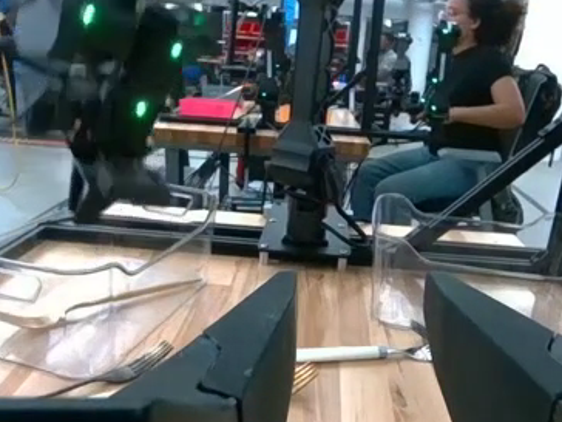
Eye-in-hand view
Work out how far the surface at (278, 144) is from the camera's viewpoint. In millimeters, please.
654 millimeters

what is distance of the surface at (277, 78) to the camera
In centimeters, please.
187.7 centimeters

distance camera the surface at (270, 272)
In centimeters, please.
66.3 centimeters

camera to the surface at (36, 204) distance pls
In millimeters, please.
3377 millimeters

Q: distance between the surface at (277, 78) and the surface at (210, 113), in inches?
11.2 inches

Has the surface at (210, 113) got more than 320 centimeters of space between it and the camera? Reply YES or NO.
NO

